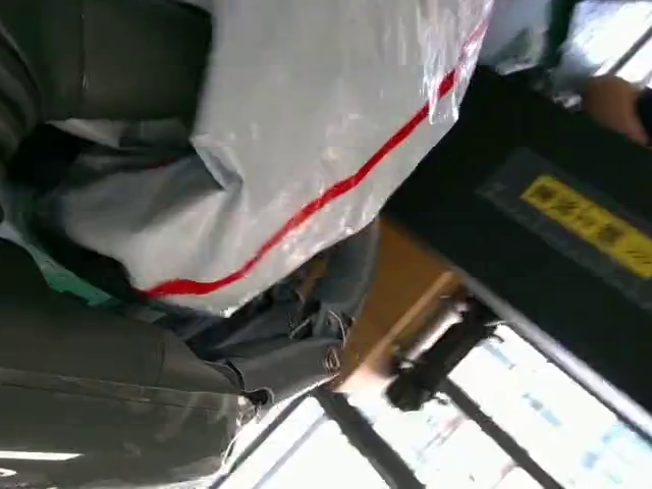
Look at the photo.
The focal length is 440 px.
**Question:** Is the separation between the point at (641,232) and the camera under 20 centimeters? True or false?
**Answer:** False

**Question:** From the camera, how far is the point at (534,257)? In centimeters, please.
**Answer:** Roughly 30.5 centimeters

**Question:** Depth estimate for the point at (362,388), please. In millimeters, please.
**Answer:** Roughly 515 millimeters

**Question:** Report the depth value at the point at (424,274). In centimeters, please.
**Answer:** Roughly 45.5 centimeters

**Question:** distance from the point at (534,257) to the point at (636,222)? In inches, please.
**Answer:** Roughly 2.5 inches

